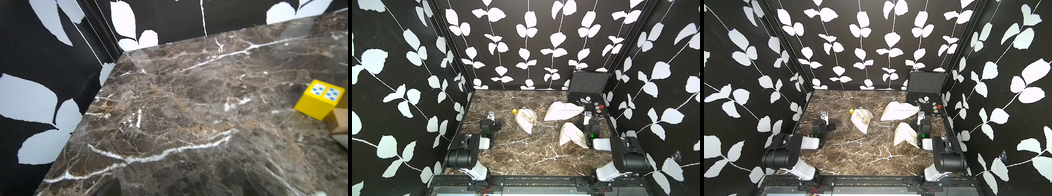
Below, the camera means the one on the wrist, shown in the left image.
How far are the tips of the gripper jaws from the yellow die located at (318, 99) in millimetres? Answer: 176 millimetres.
